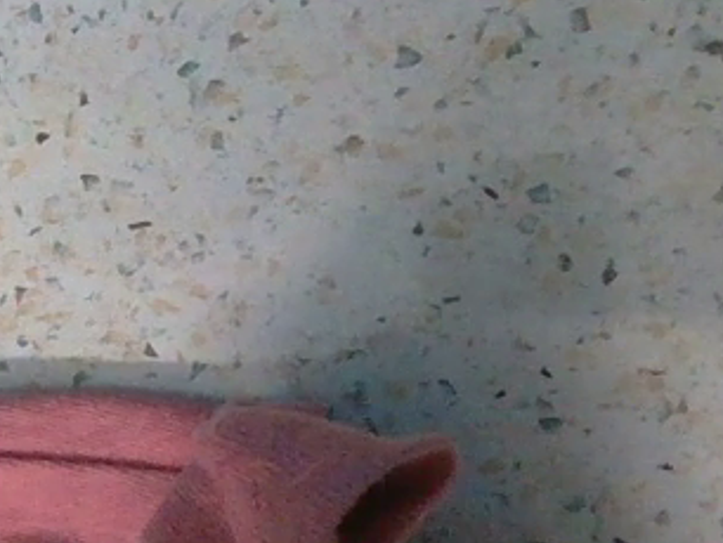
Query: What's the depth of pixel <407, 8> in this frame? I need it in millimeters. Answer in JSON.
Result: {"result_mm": 129}
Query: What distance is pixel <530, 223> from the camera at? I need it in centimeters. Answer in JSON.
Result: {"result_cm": 12.8}
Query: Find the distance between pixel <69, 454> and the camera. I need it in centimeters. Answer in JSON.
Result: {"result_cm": 13.6}
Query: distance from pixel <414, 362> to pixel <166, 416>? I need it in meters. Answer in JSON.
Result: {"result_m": 0.037}
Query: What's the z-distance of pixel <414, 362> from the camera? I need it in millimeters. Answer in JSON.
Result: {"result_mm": 131}
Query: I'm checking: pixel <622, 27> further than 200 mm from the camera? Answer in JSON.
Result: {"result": false}
